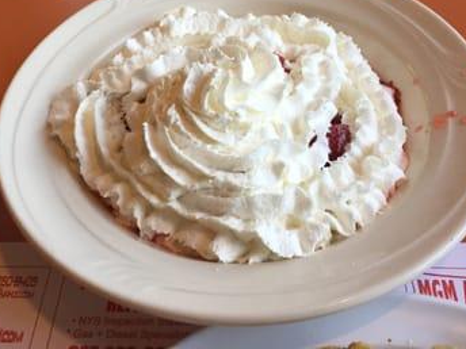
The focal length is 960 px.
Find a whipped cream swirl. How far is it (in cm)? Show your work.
Location: (236, 134)
Edges: (49, 118), (401, 150)
Size in pixels = sqrt((401 - 49)^2 + (150 - 118)^2) = 353 px
Real size: about 17.1 cm
Distance = focal length * real size / size in pixels = 960 * 17.1 / 353 = 46.5 cm
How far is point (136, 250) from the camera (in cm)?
43.0
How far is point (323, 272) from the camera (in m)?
0.41
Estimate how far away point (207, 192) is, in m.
0.45
